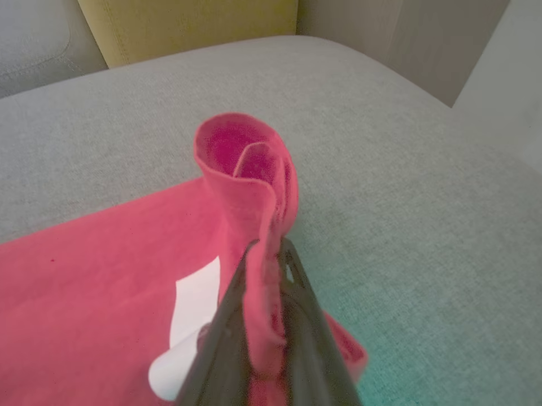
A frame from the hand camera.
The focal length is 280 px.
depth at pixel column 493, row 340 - 12.2 centimeters
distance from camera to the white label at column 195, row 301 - 11.8 centimeters
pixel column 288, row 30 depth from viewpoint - 47.3 centimeters
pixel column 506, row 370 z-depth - 11.4 centimeters
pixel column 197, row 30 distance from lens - 40.1 centimeters
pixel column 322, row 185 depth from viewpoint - 17.6 centimeters
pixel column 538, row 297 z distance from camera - 13.6 centimeters
